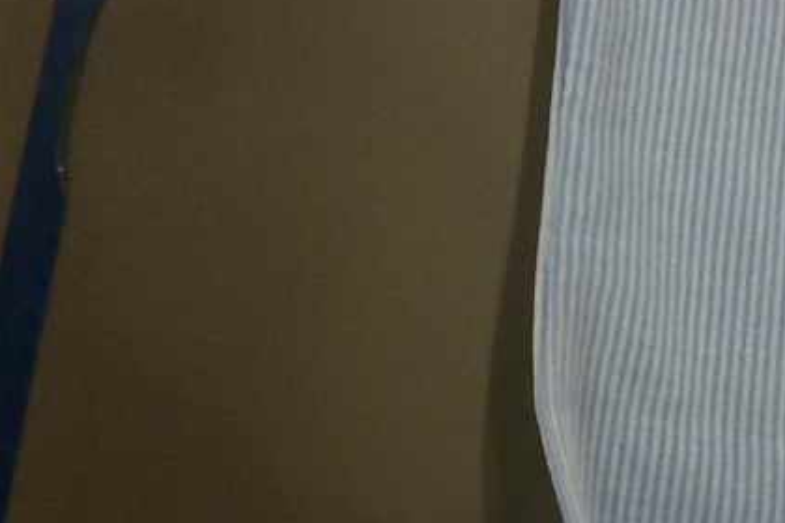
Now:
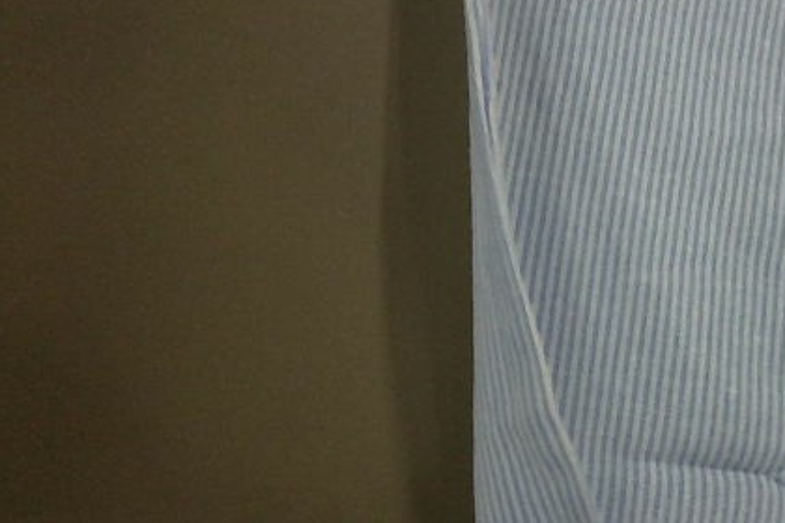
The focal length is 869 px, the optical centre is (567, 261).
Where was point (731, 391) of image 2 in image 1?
out of view
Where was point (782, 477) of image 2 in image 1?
out of view
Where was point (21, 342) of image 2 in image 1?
[224, 340]
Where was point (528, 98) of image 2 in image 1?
[709, 63]
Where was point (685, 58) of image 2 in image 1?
out of view
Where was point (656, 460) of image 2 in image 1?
out of view
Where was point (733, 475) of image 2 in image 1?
out of view
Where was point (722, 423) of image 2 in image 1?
out of view
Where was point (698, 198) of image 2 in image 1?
out of view
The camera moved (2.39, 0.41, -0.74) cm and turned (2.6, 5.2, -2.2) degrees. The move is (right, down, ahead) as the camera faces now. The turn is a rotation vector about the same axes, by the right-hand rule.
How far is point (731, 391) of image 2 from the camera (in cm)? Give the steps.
Same point in image 1: out of view, so can't triangulate
Estimated depth ≈ 19.1 cm
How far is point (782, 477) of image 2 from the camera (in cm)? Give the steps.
Same point in image 1: out of view, so can't triangulate
Estimated depth ≈ 19.2 cm
